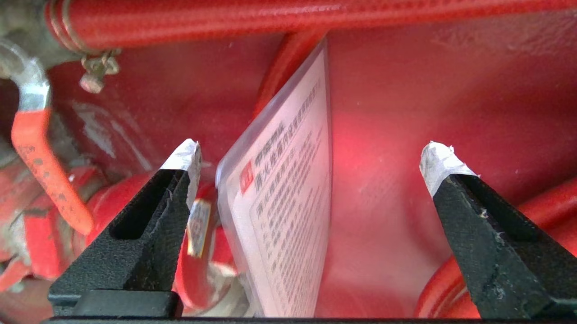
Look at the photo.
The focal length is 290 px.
Operator: Give me the depth of the spot at pixel [342, 163]. Tell me briefly.
Robot: The depth of the spot at pixel [342, 163] is 24.9 centimeters.
Operator: Range to the spot at pixel [409, 304]? Use a full sentence.
Robot: The camera is separated from the spot at pixel [409, 304] by 33.6 centimeters.
Operator: What distance is there between the spot at pixel [409, 304] and the spot at pixel [342, 163]? Use a full sentence.
Robot: The 3D distance between the spot at pixel [409, 304] and the spot at pixel [342, 163] comes to 20.9 centimeters.
